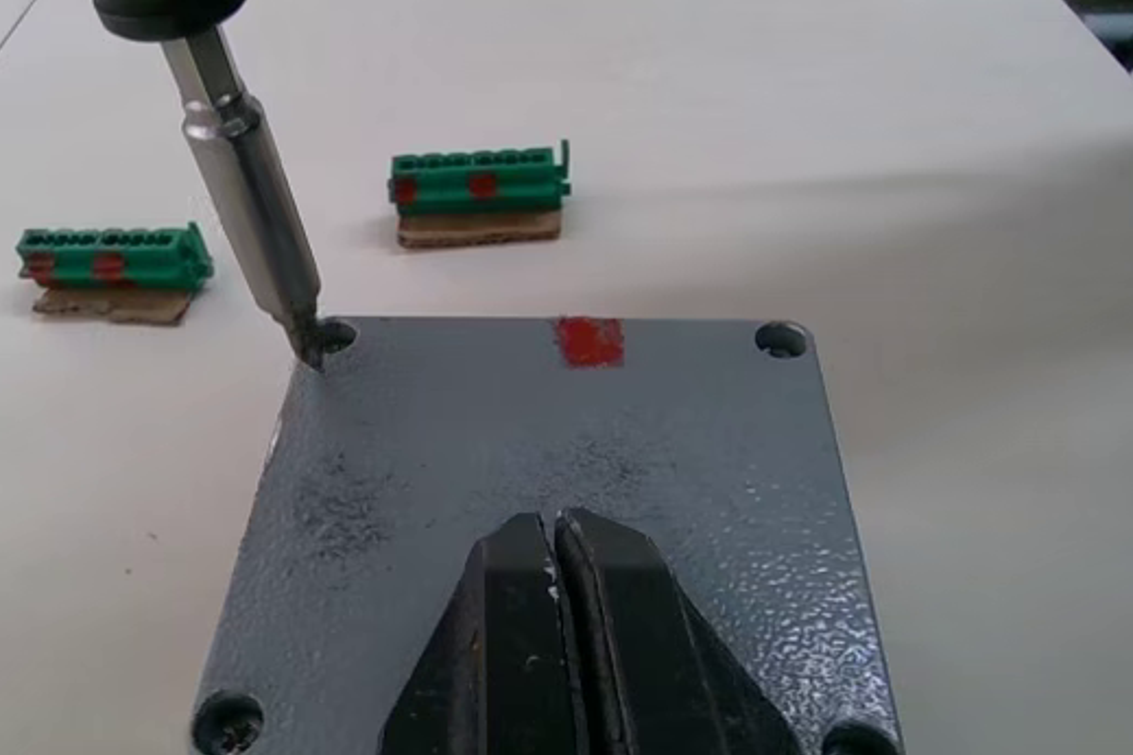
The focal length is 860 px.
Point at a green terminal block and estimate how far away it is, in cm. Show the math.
Pixel: (156, 258)
Endpoints: (23, 264), (208, 256)
Size in pixels = √((208 - 23)² + (264 - 256)²) = 185 px
Real size ≈ 4.5 cm
Distance = focal length · real size / size in pixels = 860 · 4.5 / 185 = 20.9 cm
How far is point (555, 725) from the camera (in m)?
0.062
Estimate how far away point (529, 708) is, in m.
0.063
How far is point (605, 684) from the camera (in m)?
0.066
